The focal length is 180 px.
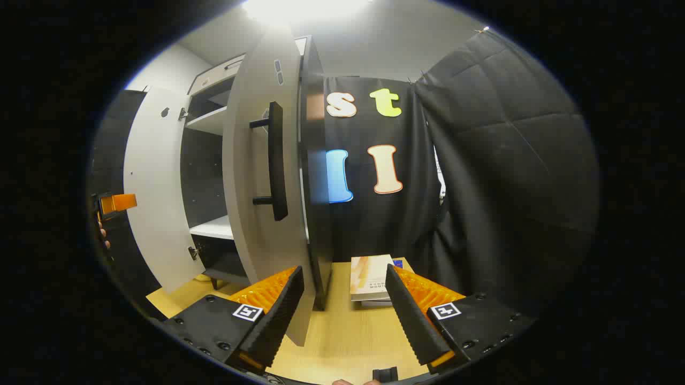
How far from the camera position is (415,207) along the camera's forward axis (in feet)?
3.07

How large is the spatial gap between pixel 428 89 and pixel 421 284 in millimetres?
1175

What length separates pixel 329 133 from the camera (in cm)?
90.2

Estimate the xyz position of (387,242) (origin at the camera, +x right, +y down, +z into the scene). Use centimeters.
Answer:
(25.4, 30.3, 93.9)

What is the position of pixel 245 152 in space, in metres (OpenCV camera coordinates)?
(-0.107, -0.055, 0.159)

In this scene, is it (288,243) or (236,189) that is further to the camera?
(288,243)

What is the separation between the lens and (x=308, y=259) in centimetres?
38.9

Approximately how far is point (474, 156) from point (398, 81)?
914 mm

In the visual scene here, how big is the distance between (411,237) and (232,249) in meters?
0.97

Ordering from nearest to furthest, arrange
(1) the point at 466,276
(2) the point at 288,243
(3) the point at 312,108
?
(2) the point at 288,243 → (3) the point at 312,108 → (1) the point at 466,276

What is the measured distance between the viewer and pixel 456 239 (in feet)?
2.33

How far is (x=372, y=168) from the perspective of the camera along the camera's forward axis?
92.5cm

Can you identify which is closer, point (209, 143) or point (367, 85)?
point (209, 143)

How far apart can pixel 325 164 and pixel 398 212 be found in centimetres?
53.8

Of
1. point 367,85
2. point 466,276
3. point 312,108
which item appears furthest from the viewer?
point 367,85

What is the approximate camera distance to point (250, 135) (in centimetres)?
16.5

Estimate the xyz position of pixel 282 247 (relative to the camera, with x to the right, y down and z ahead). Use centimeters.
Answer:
(-9.6, 9.0, 24.5)

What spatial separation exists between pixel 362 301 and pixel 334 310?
0.11 meters

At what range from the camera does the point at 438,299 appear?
7.5cm

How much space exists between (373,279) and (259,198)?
0.53 meters

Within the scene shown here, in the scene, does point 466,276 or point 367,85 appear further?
point 367,85

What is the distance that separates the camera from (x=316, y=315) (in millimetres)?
460

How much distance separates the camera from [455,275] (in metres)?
0.66
